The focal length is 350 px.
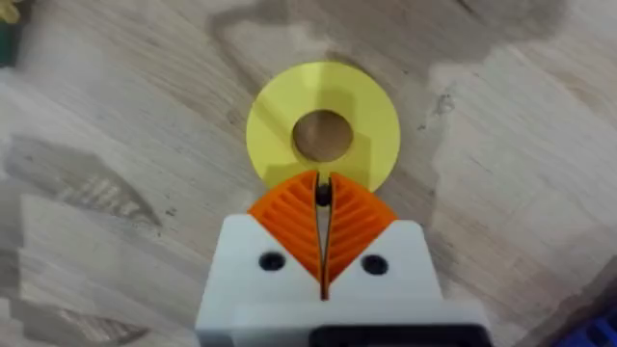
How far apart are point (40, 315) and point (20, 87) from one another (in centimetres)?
18.5

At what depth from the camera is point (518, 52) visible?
0.666ft

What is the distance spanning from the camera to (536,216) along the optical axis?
0.783 ft

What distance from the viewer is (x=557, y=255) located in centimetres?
24.9

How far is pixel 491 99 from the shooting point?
8.37 inches

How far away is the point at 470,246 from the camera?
9.77 inches

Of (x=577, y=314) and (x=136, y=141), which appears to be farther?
(x=577, y=314)

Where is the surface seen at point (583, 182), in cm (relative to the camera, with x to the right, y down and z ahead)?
(17.7, 1.0, 22.9)

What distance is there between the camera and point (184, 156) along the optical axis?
0.231m

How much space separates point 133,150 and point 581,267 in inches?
12.64

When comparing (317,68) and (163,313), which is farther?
(163,313)

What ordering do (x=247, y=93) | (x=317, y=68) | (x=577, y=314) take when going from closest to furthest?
(x=317, y=68) < (x=247, y=93) < (x=577, y=314)

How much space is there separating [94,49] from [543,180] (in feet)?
0.956

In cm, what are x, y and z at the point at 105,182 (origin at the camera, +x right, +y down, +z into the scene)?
(-14.0, 1.0, 23.9)

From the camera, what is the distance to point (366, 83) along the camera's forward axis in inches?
7.73

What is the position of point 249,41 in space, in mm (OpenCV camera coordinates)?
(-37, -73, 205)

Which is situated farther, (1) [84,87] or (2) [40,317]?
(2) [40,317]

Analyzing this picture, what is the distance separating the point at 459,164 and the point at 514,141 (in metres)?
0.036

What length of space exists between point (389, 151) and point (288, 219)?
0.079 metres

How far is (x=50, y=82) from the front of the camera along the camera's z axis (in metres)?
0.217

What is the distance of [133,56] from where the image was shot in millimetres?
210

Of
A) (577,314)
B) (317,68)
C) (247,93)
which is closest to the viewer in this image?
(317,68)

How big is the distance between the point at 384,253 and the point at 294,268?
37 mm
